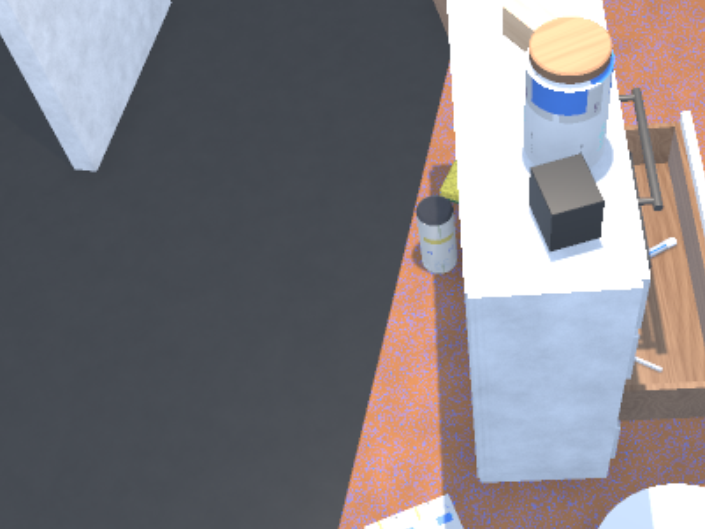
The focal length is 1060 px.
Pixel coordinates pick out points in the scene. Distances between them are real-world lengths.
| distance between pixel x=477, y=178 and pixel x=227, y=369 | 1.48 metres |
| Euclidean pixel x=238, y=159–pixel x=526, y=43 | 1.73 metres |
| estimated 3D distance, pixel x=556, y=292 to pixel x=326, y=106 | 1.95 metres |
| pixel x=227, y=369 range from camera | 2.47 metres |
